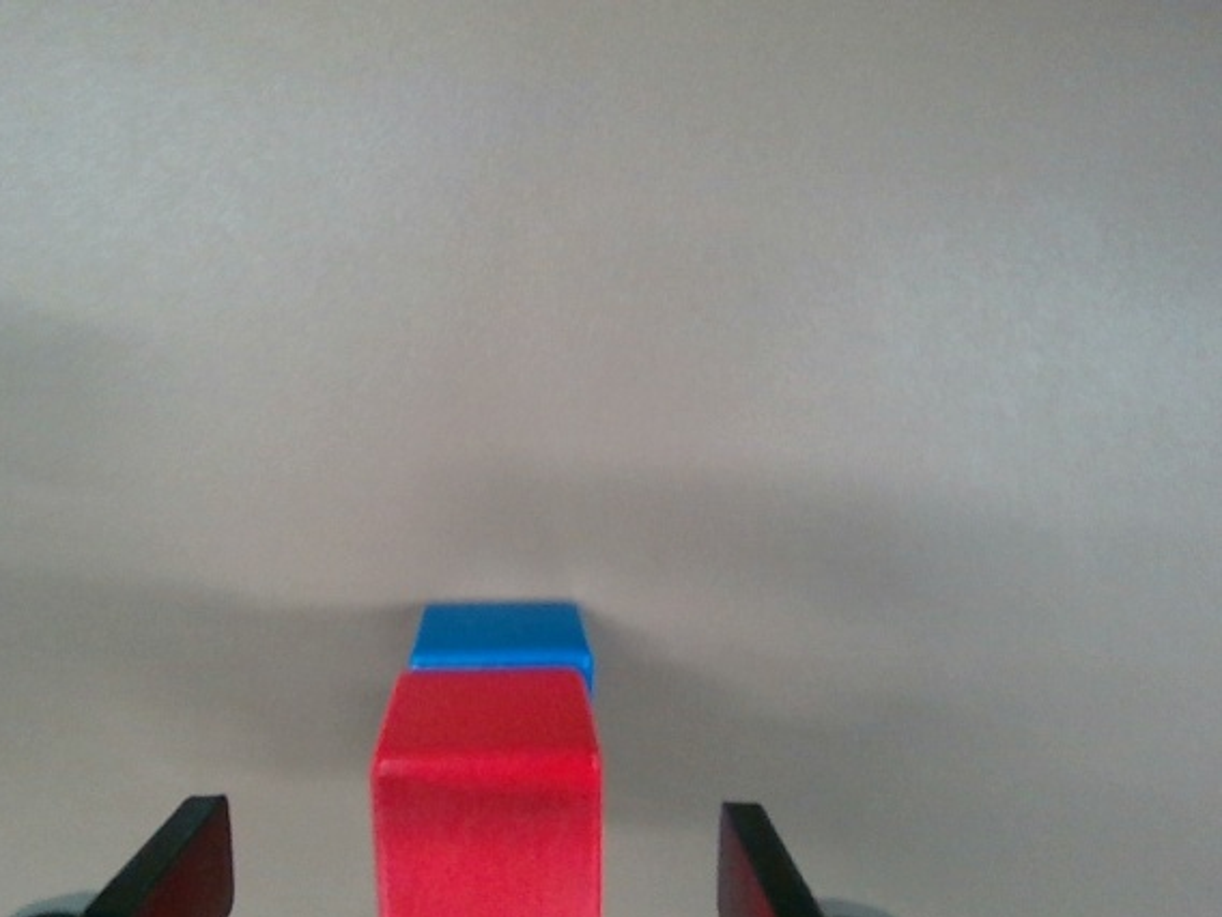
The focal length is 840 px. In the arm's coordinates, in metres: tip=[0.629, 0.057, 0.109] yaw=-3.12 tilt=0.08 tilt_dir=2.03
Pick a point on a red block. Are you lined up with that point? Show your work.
Red block: at (487, 754)
Where the gripper would land: (485, 781)
Error right in the image ≈ 0.001 m
Error up in the image ≈ 0.004 m
Image right, in the arm's axes = (cos(yaw), sin(yaw)) = (cos(-3.12), sin(-3.12)) = (-1.000, -0.022)
Image up, in the arm's axes = (-sin(yaw), cos(yaw)) = (0.022, -1.000)
Move = error right · image right + error up · image up = 0.001 · (-1.000, -0.022) + 0.004 · (0.022, -1.000) = (-0.001, -0.004) m
Target = tip + move = (0.629, 0.057) + (-0.001, -0.004) = (0.628, 0.053) m
Distance to move = √((-0.001)² + (-0.004)²) = 0.004 m
Lined up (within 0.02 m)? 0.004 < 0.02, so yes
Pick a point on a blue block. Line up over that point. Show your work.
Blue block: at (463, 636)
Where the gripper would land: (485, 781)
Error right in the image ≈ -0.007 m
Error up in the image ≈ 0.013 m
Image right, in the arm's axes = (cos(yaw), sin(yaw)) = (cos(-3.12), sin(-3.12)) = (-1.000, -0.022)
Image up, in the arm's axes = (-sin(yaw), cos(yaw)) = (0.022, -1.000)
Move = error right · image right + error up · image up = -0.007 · (-1.000, -0.022) + 0.013 · (0.022, -1.000) = (0.007, -0.013) m
Target = tip + move = (0.629, 0.057) + (0.007, -0.013) = (0.636, 0.044) m
Distance to move = √(0.007² + (-0.013)²) = 0.015 m
Already lined up (within 0.02 m)? 0.015 < 0.02, so yes
